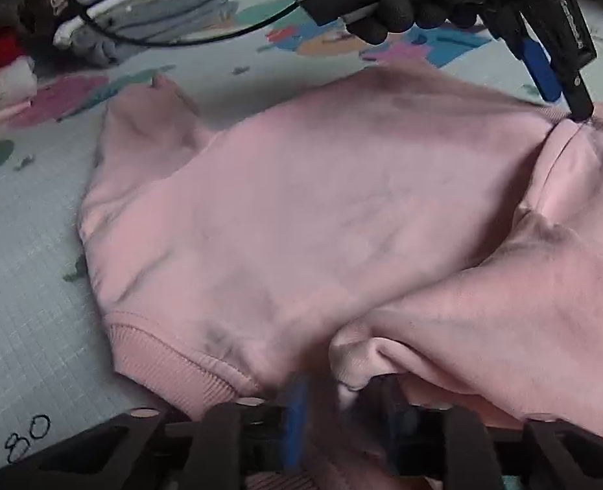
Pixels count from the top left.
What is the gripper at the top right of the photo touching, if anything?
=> It is touching the edge of a piece of clothing.
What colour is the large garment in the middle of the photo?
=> The garment is pink.
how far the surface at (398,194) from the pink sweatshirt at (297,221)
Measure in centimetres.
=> Approximately 6.1 centimeters.
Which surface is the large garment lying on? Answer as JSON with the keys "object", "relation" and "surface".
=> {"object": "garment", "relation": "on", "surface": "patterned mat"}
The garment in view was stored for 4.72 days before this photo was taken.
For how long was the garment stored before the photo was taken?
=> The garment was stored for 4.72 days.
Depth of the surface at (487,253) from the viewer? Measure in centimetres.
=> Approximately 22.5 centimeters.
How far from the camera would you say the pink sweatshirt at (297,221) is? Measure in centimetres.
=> Approximately 27.1 centimeters.
